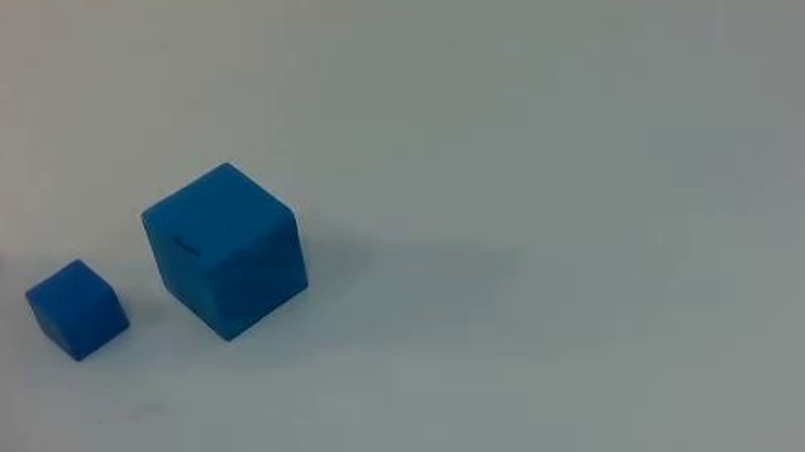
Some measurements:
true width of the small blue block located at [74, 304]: 3.4 centimeters.
